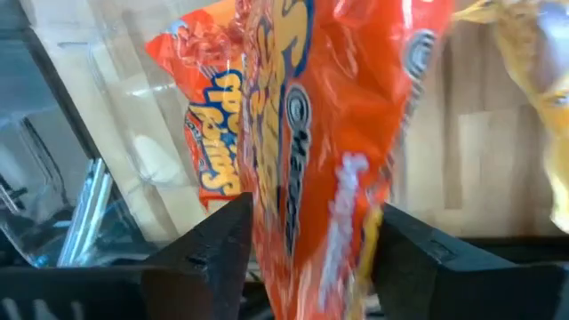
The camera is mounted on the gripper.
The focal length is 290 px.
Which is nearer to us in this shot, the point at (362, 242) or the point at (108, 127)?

the point at (362, 242)

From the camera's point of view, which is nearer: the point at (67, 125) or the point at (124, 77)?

the point at (124, 77)

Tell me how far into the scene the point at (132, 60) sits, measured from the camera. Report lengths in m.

0.237 m

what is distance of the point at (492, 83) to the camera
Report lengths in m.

0.167 m

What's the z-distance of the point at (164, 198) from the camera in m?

0.297 m

